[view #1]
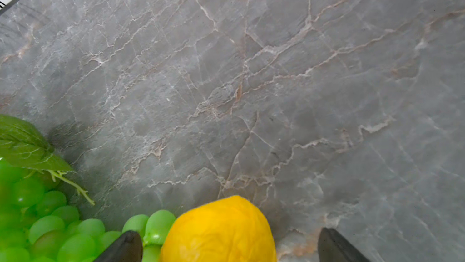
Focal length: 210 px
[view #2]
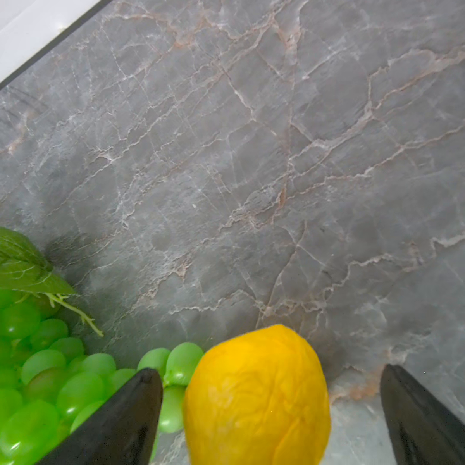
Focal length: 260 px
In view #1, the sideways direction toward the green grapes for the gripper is left.
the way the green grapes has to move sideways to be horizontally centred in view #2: right.
